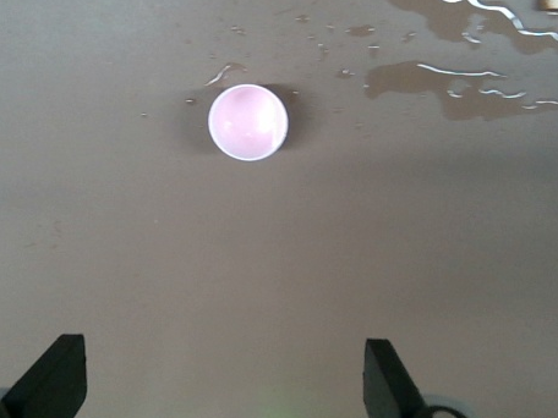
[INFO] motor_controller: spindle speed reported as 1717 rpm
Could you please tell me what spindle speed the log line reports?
The log line reports a spindle speed of 1717 rpm.
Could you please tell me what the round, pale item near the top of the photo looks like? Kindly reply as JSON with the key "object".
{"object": "small cup or bowl"}
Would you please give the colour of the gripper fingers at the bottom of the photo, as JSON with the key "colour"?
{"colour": "black"}
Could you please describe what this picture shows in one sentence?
A small, round pink cup or bowl sits on a greyish-brown surface with drops and puddles of liquid nearby, while two black gripper fingers show at the bottom edge.
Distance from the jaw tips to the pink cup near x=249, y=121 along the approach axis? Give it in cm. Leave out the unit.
35.7
